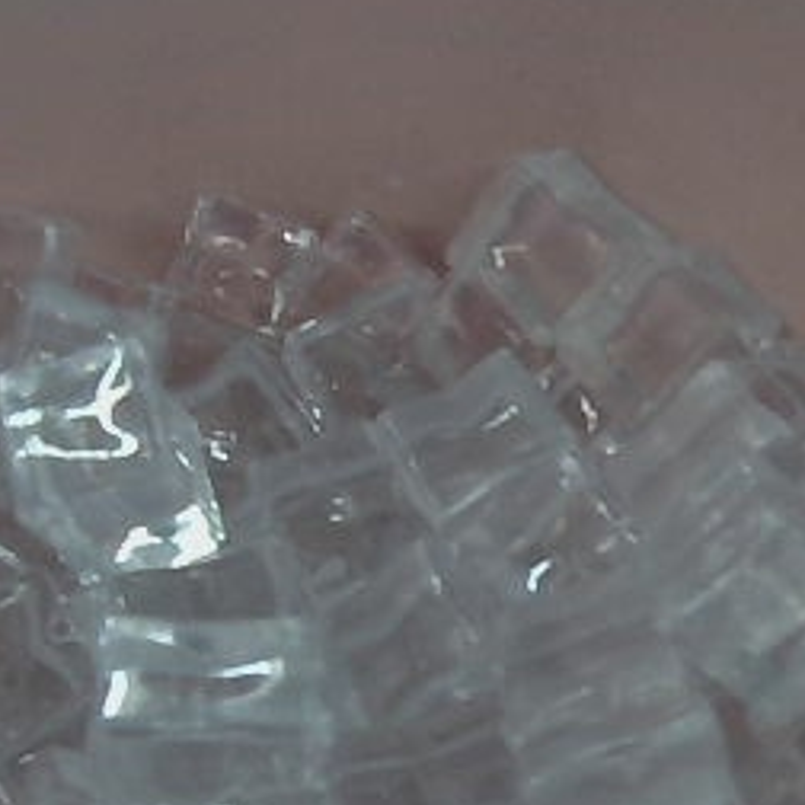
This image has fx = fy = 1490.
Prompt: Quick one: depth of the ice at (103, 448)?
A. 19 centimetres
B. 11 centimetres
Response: A

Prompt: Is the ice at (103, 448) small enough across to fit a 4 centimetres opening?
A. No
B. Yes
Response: B

